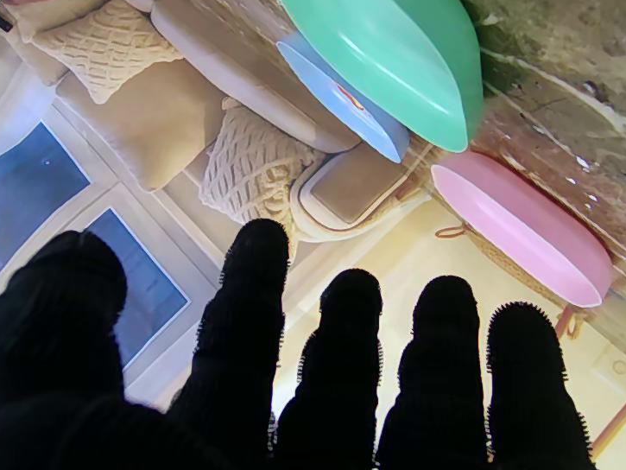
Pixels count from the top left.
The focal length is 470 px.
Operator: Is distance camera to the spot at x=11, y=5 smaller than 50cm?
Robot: No
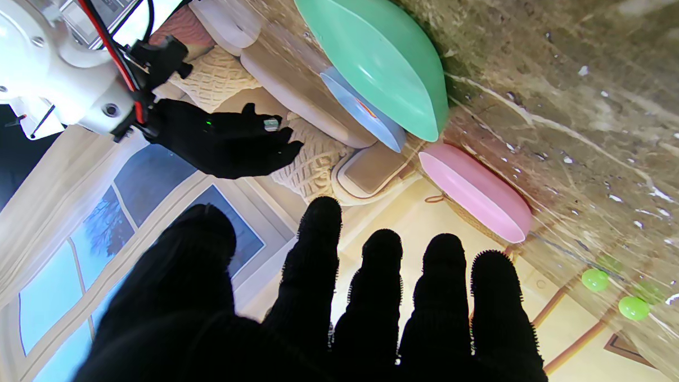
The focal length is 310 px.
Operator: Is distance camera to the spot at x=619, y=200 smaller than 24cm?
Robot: Yes
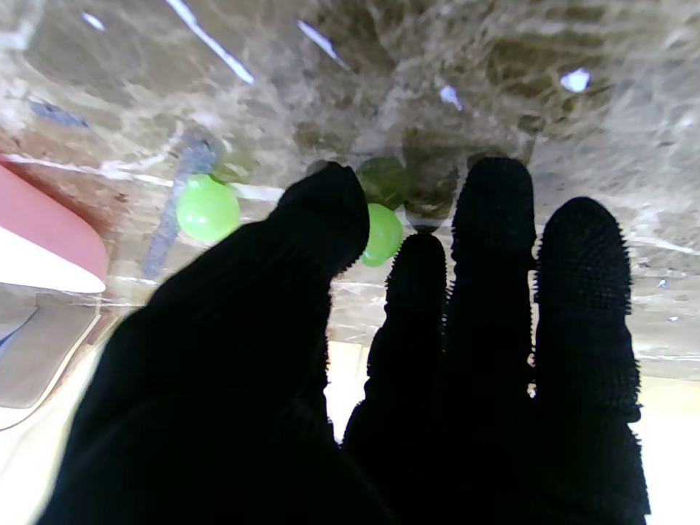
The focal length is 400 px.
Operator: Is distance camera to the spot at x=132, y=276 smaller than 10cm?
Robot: No
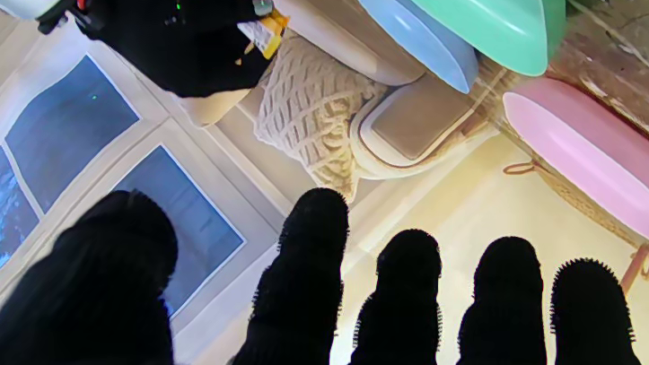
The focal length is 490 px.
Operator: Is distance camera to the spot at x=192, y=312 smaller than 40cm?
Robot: No
